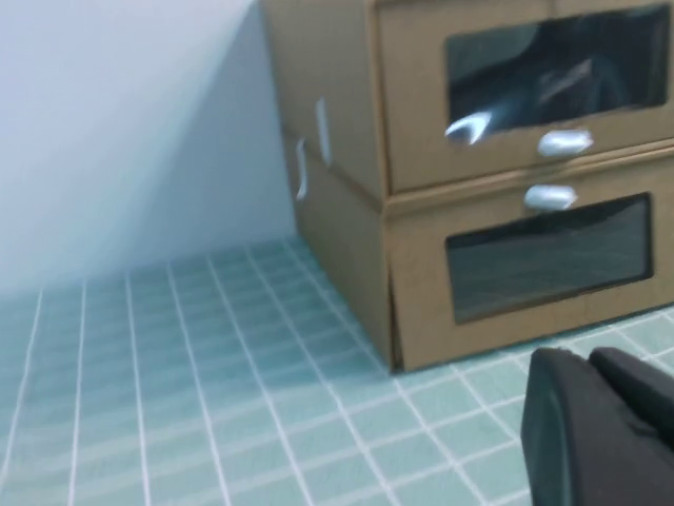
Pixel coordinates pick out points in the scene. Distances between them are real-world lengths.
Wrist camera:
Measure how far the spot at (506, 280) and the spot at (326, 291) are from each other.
roughly 19.8 cm
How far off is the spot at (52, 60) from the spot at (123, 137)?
roughly 9.9 cm
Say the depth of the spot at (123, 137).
roughly 68.5 cm
